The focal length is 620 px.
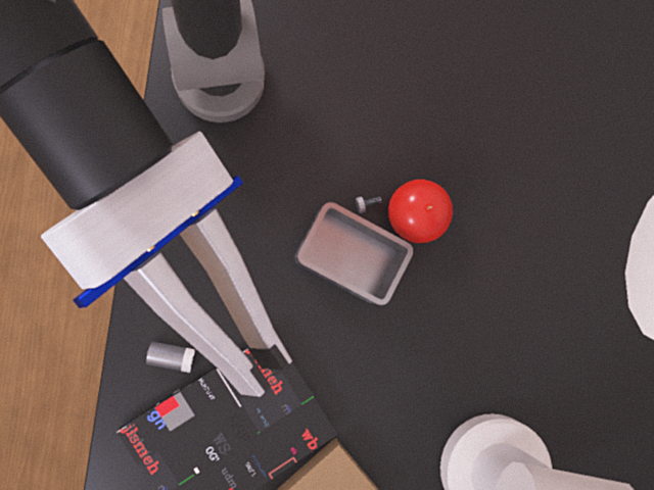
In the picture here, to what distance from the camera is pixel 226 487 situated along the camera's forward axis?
27.42 inches

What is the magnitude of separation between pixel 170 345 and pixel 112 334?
69 mm

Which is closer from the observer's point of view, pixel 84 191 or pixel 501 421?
pixel 84 191

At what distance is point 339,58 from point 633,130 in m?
0.391

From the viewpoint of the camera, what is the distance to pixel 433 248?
766 millimetres

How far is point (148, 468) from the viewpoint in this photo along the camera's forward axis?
27.09 inches

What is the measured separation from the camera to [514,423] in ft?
2.400

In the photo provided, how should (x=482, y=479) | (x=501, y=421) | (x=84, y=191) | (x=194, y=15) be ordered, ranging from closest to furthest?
(x=84, y=191) → (x=194, y=15) → (x=482, y=479) → (x=501, y=421)

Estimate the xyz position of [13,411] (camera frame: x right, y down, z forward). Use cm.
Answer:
(-73.8, 39.4, 146.7)

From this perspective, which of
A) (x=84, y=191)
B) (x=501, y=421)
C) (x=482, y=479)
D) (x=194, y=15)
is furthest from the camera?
(x=501, y=421)

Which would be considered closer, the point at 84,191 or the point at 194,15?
the point at 84,191

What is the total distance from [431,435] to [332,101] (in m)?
0.424

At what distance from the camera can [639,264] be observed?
0.348 meters

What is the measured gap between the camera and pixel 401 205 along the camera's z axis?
706 millimetres

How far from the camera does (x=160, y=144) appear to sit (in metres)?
0.325

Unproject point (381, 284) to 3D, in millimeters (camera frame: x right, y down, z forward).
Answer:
(66, 48, 752)

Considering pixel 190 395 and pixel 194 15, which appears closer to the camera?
pixel 194 15

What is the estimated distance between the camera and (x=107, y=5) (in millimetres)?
1544

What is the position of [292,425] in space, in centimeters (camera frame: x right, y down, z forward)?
(-3.9, 20.5, 70.9)

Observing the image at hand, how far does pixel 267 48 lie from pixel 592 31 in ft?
1.381

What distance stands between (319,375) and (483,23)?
48.5 centimetres

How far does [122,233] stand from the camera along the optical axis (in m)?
0.319

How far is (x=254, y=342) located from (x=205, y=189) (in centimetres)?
9.9
